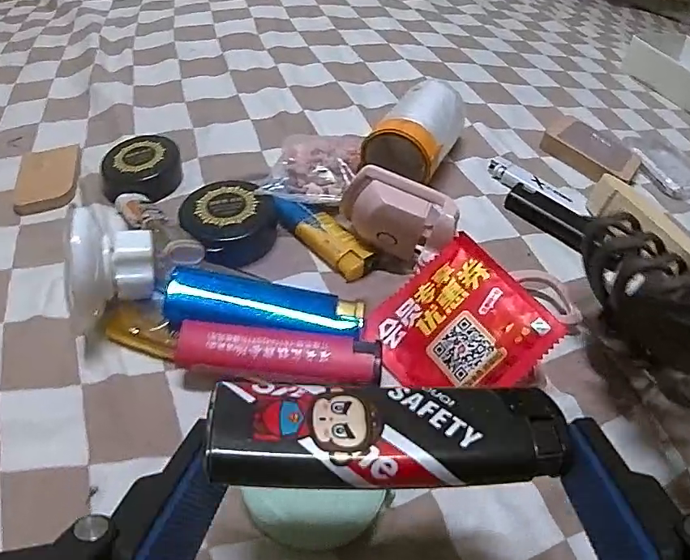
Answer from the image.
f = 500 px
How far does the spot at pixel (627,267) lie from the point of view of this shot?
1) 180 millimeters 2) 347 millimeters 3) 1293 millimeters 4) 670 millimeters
1
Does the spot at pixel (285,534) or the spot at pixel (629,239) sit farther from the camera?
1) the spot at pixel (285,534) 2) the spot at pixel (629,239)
2
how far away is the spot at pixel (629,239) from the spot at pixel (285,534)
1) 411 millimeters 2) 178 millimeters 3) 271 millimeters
2
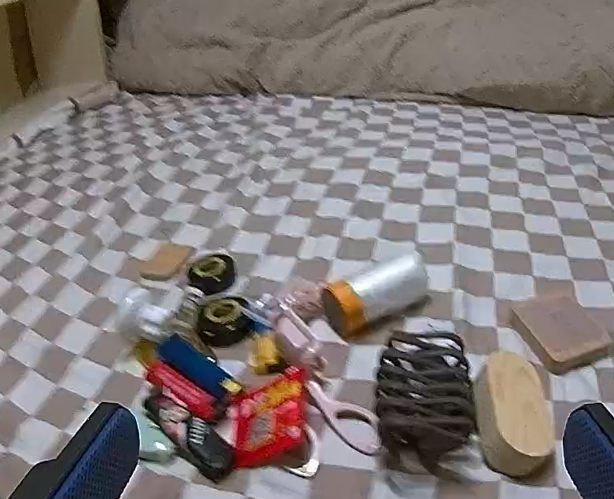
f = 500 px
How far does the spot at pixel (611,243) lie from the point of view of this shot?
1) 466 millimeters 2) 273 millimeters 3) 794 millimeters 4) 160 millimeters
1
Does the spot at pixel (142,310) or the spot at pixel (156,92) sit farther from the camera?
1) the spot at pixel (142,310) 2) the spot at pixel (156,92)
2
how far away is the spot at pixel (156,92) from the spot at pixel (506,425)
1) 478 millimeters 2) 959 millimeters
2
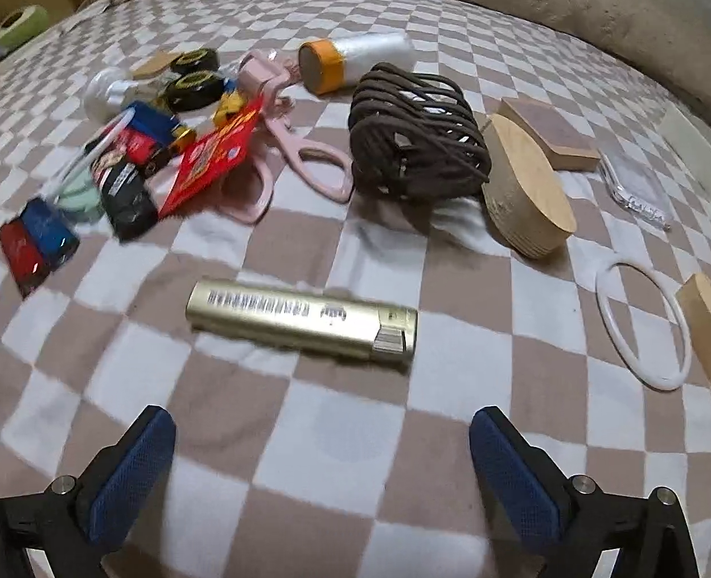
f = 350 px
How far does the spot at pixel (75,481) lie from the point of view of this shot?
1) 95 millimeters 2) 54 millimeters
2
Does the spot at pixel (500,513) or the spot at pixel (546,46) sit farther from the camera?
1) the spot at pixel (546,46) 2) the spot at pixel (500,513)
1
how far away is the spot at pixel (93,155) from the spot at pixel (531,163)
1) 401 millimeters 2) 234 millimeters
2
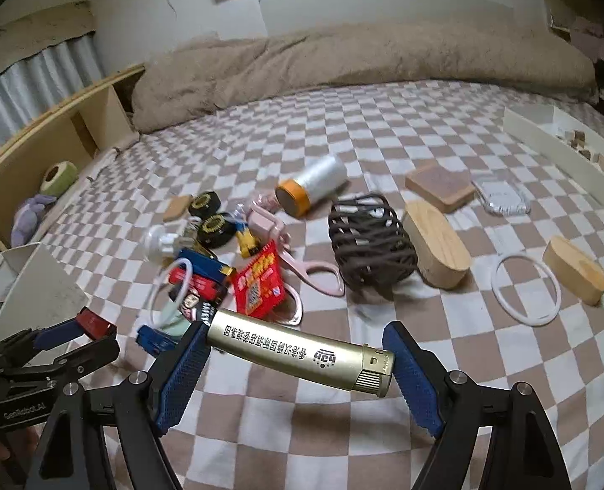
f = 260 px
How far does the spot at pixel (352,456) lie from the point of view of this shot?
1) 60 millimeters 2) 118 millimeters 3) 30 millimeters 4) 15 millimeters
2
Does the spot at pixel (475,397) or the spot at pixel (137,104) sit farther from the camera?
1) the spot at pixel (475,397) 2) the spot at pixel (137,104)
2
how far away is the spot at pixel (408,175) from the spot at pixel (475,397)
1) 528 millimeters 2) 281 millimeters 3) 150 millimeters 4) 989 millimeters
2
